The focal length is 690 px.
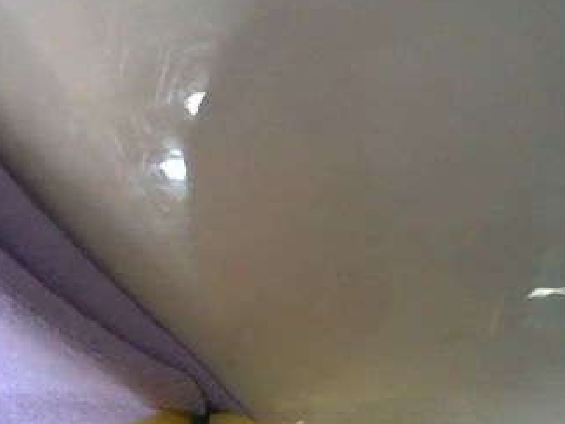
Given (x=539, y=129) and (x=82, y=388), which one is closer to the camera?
(x=539, y=129)

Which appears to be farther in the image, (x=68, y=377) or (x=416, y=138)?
(x=68, y=377)

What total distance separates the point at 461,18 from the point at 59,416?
0.084m

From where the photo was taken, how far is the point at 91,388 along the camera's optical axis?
0.310ft

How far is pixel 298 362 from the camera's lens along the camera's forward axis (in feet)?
0.279

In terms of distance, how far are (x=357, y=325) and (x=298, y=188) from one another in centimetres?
2.0

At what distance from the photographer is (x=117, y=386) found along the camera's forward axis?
0.092 m

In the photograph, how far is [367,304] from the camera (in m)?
0.074

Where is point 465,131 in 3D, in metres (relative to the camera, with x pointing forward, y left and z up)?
(0.057, -0.014, 0.006)

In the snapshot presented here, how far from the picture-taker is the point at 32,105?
0.068 metres

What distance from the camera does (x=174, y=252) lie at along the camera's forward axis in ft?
0.255

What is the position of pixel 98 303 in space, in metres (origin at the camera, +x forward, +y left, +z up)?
(0.085, 0.024, -0.012)

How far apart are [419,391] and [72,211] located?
0.046m

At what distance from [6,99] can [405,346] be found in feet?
0.166

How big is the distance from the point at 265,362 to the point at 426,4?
5.2cm

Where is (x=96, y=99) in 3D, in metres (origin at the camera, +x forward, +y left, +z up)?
(0.065, 0.018, 0.011)

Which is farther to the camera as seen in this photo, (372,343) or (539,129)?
(372,343)

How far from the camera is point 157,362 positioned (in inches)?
3.54

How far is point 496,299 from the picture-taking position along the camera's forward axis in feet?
0.225

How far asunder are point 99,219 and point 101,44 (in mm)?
24

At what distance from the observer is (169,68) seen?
0.060 metres
